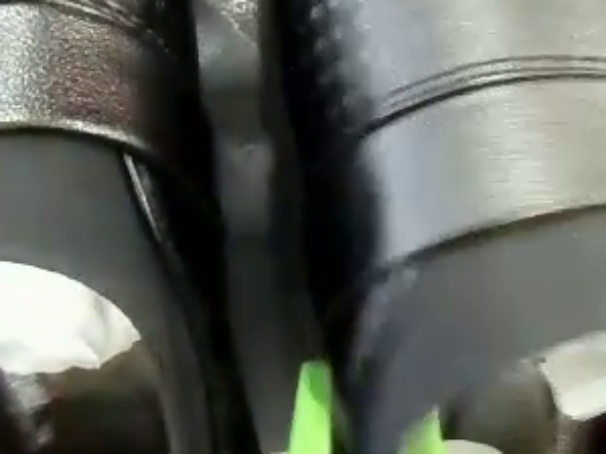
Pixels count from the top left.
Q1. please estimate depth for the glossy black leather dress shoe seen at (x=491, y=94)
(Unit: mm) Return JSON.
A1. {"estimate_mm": 98}

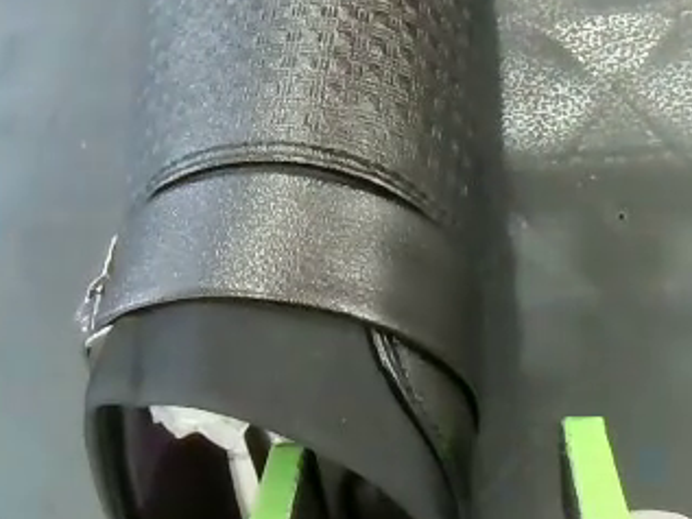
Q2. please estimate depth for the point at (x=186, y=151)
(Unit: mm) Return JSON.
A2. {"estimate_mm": 136}

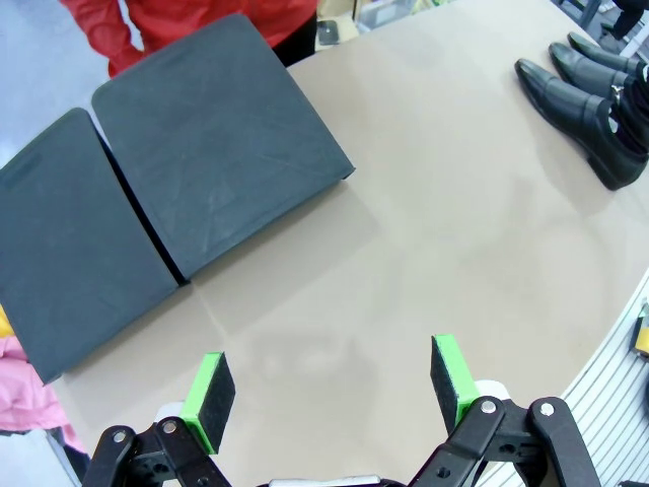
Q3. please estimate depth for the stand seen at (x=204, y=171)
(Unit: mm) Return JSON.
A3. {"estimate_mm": 360}

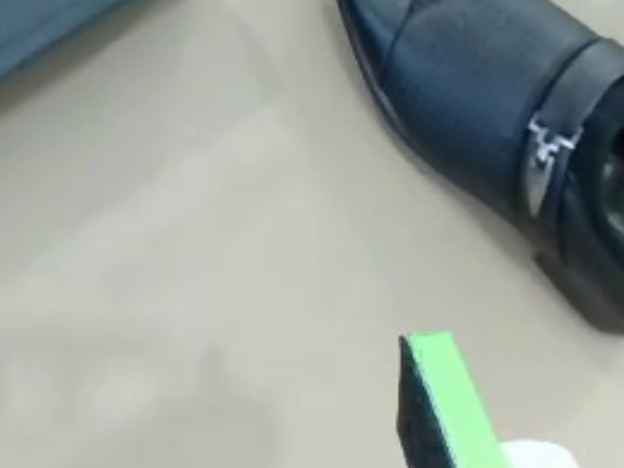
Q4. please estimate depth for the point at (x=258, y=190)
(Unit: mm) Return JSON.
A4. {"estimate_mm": 423}

